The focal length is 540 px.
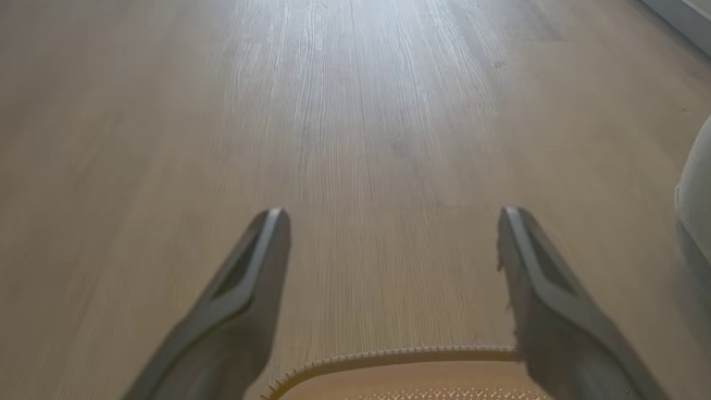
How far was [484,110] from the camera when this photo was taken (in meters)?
1.030

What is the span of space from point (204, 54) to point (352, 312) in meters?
0.798

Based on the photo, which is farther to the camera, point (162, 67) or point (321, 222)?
point (162, 67)

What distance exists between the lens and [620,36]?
1285mm

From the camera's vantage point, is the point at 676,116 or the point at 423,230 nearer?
the point at 423,230

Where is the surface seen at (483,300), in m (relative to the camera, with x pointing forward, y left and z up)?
(0.686, -0.163, -0.129)

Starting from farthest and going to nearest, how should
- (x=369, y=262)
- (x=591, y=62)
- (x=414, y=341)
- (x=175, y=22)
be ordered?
(x=175, y=22)
(x=591, y=62)
(x=369, y=262)
(x=414, y=341)

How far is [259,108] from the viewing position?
3.456ft

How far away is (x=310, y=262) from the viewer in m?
0.750

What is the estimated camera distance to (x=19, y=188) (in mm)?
899

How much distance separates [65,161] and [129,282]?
32.9 centimetres

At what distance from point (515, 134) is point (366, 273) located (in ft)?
1.411

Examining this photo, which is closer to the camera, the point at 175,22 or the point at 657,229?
the point at 657,229

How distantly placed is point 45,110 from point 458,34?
0.914m

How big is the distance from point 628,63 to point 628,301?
733 millimetres

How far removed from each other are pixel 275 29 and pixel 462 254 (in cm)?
84.6

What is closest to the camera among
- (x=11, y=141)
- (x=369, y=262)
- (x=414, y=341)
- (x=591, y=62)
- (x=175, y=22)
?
(x=414, y=341)

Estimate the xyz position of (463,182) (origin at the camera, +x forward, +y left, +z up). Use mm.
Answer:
(866, -176, 29)

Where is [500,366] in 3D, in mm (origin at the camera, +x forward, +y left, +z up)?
(459, -124, -143)

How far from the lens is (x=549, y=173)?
0.881 metres

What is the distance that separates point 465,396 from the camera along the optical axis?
0.483 metres

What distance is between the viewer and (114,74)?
1.173m

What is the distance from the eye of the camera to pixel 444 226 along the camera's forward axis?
0.788 m
